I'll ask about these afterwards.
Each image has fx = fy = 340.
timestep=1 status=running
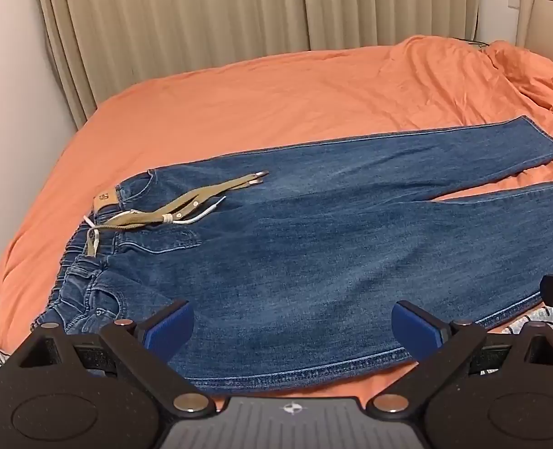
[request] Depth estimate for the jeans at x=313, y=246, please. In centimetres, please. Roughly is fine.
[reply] 43 cm
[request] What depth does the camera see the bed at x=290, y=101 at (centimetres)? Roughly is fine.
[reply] 82 cm
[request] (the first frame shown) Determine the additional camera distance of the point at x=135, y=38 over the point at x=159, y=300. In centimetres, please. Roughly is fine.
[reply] 112 cm
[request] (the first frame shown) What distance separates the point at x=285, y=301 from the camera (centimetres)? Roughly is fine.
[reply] 38 cm
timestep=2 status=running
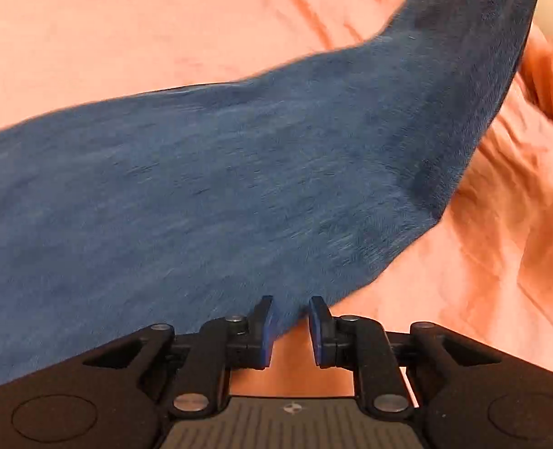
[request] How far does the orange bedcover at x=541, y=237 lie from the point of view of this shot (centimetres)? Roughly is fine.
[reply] 24 cm
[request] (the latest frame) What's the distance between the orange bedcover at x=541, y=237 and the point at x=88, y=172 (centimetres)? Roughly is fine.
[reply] 37 cm
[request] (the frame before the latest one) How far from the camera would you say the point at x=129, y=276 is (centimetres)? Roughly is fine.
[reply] 40 cm
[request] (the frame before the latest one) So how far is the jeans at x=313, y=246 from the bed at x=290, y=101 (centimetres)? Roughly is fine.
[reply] 51 cm
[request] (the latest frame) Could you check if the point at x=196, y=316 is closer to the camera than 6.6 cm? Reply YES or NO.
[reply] NO
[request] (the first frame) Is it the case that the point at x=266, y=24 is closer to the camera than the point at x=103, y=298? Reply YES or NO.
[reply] NO
